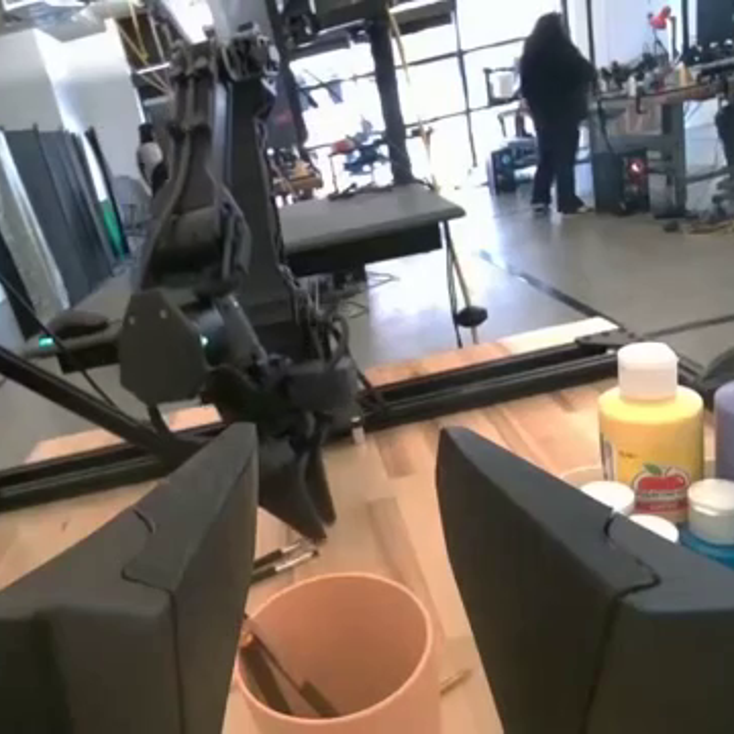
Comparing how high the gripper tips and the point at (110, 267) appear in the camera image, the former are lower.
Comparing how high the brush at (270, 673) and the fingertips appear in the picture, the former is lower.
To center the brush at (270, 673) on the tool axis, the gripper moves 0.8 inches to the left and 6.3 inches down.
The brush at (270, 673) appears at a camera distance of 10.9 inches.
